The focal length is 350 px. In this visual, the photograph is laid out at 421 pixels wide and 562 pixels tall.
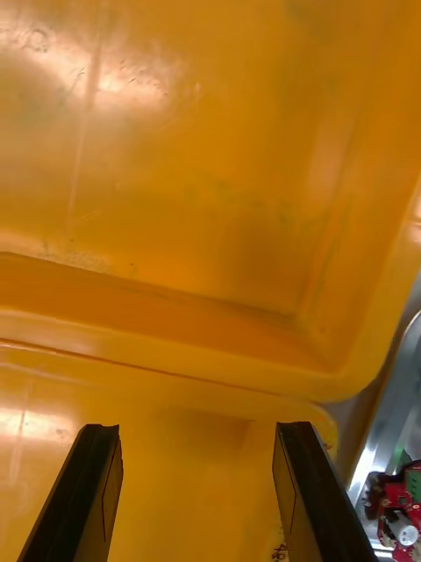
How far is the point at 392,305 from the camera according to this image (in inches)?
6.19

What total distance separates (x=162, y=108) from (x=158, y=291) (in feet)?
0.35

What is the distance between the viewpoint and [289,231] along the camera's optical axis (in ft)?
0.70

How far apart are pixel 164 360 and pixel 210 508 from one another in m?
0.17

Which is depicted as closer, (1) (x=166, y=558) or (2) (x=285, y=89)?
(2) (x=285, y=89)

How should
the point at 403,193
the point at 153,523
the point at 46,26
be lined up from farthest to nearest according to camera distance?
the point at 153,523 → the point at 46,26 → the point at 403,193

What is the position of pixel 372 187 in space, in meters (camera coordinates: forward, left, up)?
(0.179, -0.089, 0.044)

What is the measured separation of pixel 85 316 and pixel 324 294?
0.13 meters

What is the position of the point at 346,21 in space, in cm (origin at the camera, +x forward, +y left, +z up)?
(18.6, -7.9, 13.7)

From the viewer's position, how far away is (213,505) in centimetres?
25.9

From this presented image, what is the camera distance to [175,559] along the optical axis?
268 millimetres

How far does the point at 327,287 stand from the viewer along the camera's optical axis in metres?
0.20

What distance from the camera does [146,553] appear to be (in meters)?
0.27

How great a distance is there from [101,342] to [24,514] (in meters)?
0.19

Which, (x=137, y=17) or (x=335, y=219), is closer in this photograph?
(x=137, y=17)

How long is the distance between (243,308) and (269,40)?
0.505 feet

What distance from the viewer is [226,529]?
0.26 meters

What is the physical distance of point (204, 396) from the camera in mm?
161

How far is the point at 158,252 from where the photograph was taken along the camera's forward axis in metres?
0.21

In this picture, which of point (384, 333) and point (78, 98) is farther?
point (78, 98)

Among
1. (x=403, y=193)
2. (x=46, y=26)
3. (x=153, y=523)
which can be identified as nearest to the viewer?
(x=403, y=193)

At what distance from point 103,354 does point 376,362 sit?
0.13 metres

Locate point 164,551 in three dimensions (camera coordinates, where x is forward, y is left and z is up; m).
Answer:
(0.265, 0.029, -0.217)
